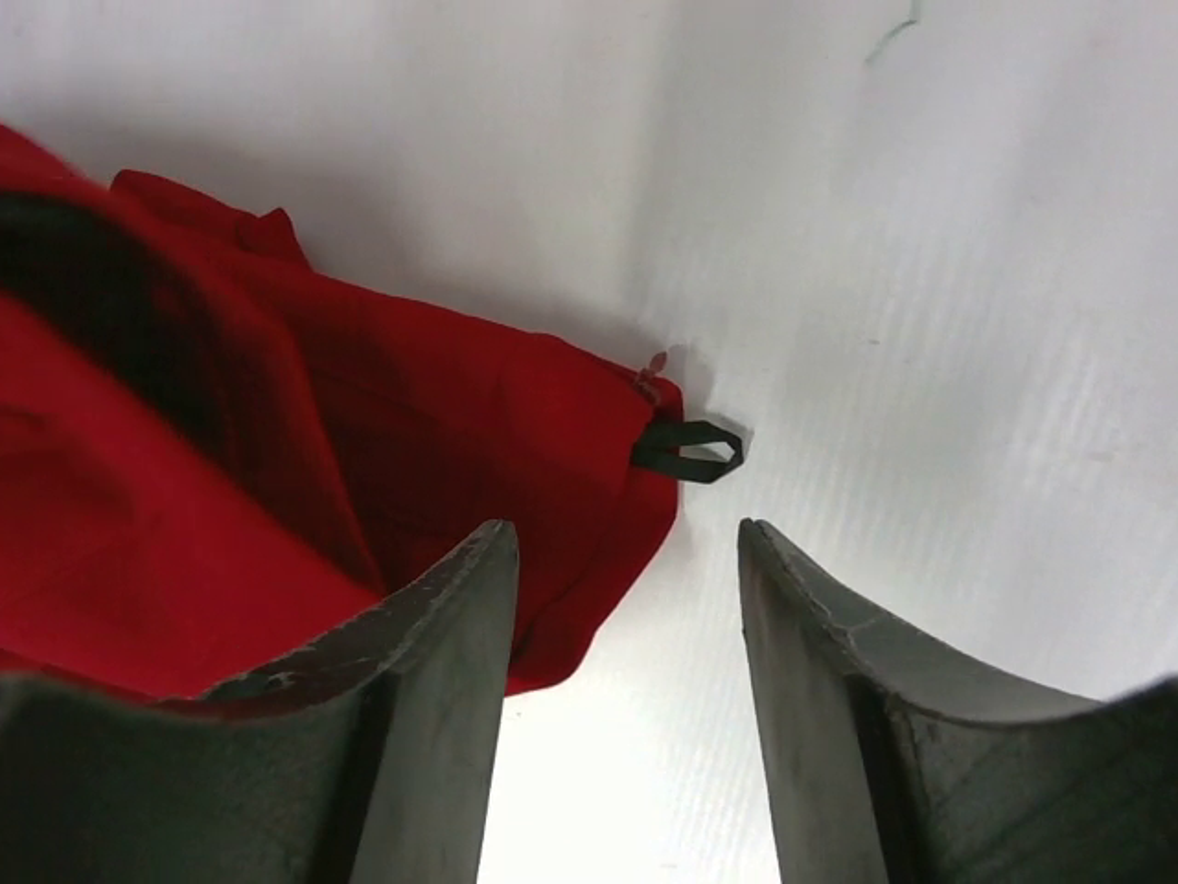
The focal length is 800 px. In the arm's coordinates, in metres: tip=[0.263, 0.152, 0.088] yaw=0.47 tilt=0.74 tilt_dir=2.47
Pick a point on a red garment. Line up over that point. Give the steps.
Red garment: at (107, 560)
Where the gripper would land: (726, 447)
Offset right in the image ≈ -0.126 m
Offset up in the image ≈ -0.018 m
Image right, in the arm's axes = (cos(yaw), sin(yaw)) = (cos(0.47), sin(0.47)) = (0.892, 0.453)
Image up, in the arm's axes = (-sin(yaw), cos(yaw)) = (-0.453, 0.892)
Move = offset right × image right + offset up × image up = -0.126 × (0.892, 0.453) + (-0.018) × (-0.453, 0.892) = (-0.104, -0.073) m
Target = tip + move = (0.263, 0.152) + (-0.104, -0.073) = (0.159, 0.079) m
Length of the move = √((-0.104)² + (-0.073)²) = 0.127 m
Lined up to begin with (within 0.02 m)? 0.127 ≥ 0.02, so no
